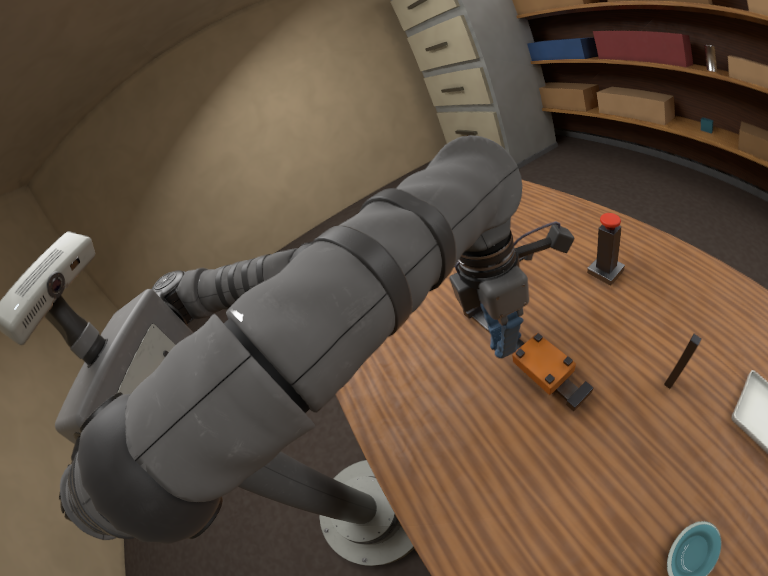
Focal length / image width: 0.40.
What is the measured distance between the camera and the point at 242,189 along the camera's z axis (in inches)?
127.87

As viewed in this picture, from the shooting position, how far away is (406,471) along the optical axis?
546mm

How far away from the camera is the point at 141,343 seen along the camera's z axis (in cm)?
40.7

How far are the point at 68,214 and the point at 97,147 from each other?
0.939 meters

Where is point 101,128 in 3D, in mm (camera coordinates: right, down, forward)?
(-3259, -1840, 2054)

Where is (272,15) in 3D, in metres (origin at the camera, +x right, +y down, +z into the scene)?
(-1.294, -3.161, 2.341)

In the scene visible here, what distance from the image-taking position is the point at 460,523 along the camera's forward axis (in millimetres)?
426

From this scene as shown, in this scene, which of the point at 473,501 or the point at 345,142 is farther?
the point at 345,142

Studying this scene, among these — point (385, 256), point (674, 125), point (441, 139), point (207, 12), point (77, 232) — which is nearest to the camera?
point (385, 256)

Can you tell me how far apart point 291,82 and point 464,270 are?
3.701 metres

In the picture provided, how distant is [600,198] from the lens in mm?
2106

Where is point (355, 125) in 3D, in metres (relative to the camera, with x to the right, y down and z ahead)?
(-0.361, -2.058, 3.458)

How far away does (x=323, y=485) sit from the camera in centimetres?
80.0

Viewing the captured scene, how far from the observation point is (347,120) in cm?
338.6

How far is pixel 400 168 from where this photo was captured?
13.106 ft

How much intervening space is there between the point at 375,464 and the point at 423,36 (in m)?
3.807

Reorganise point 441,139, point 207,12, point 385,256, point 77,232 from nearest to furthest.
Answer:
point 385,256, point 207,12, point 77,232, point 441,139

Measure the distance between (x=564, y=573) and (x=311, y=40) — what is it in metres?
4.341

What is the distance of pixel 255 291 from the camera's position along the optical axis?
142 millimetres

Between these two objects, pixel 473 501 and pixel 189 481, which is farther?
pixel 473 501

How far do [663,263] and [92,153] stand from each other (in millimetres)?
4728

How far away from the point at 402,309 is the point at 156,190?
3908 mm

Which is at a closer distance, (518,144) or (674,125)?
(674,125)
